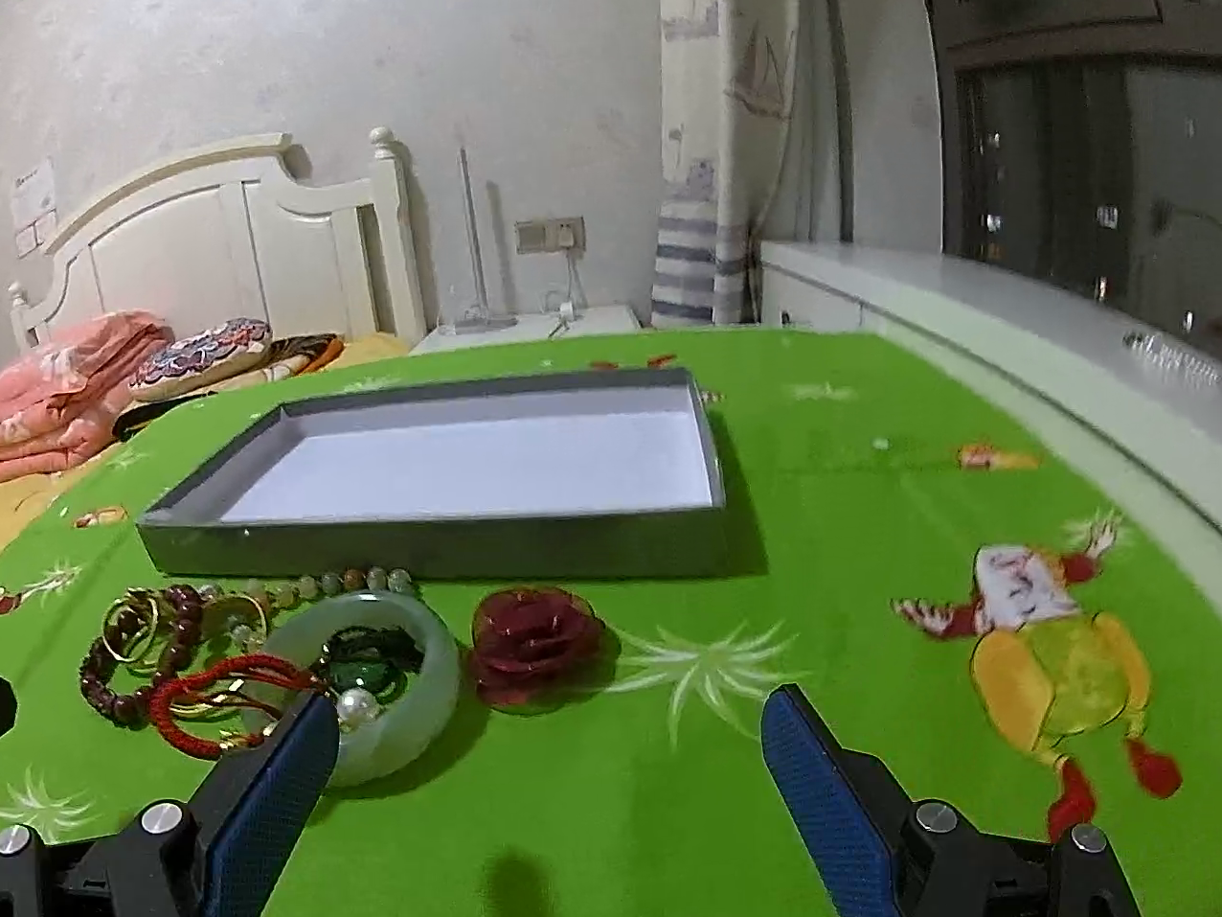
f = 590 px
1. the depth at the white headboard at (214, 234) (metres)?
~1.290 metres.
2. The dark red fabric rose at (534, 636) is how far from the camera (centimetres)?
~18.6 centimetres.
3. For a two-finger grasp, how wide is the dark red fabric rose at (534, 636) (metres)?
~0.042 metres.
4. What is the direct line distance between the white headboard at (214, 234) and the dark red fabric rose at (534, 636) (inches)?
~66.7 inches.
